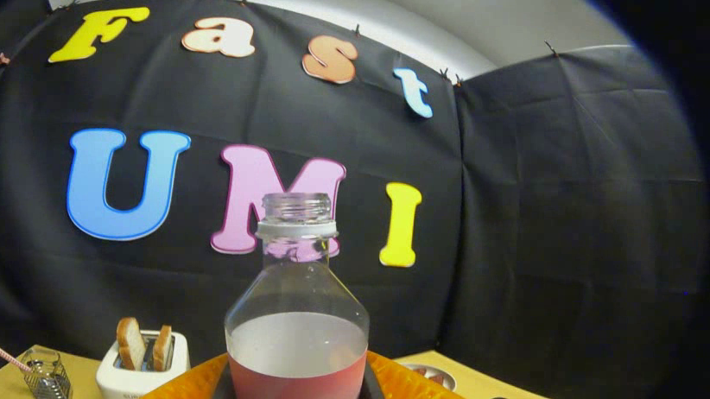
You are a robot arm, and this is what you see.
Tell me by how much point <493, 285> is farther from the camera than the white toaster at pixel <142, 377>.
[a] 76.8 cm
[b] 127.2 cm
a
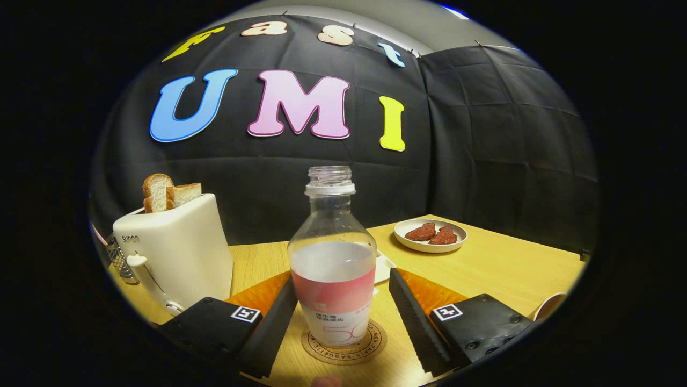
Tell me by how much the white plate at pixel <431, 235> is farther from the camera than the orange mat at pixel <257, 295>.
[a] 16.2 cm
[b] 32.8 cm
b
